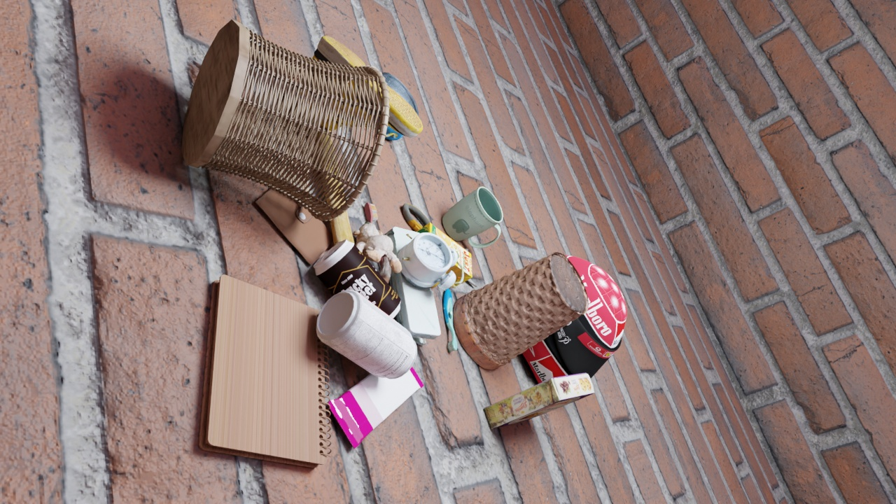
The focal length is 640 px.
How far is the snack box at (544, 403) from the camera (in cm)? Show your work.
Edge pixels: (487, 421), (591, 379)
Physical span ≈ 19.6 cm
Apparent span = √((591 - 487)² + (421 - 379)²) = 112 px
Distance = focal length × physical span / apparent span = 640 × 19.6 / 112 = 112.0 cm
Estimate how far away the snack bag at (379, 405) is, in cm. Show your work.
Edge pixels: (340, 426), (418, 375)
Physical span ≈ 13.3 cm
Apparent span = √((418 - 340)² + (426 - 375)²) = 93 px
Distance = focal length × physical span / apparent span = 640 × 13.3 / 93 = 91.5 cm
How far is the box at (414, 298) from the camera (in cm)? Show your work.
Edge pixels: (399, 227), (421, 344)
Physical span ≈ 19.9 cm
Apparent span = √((421 - 399)² + (344 - 227)²) = 119 px
Distance = focal length × physical span / apparent span = 640 × 19.9 / 119 = 107.0 cm
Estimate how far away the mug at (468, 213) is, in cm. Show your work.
Edge pixels: (449, 236), (497, 199)
Physical span ≈ 12.3 cm
Apparent span = √((497 - 449)² + (236 - 199)²) = 61 px
Distance = focal length × physical span / apparent span = 640 × 12.3 / 61 = 129.0 cm
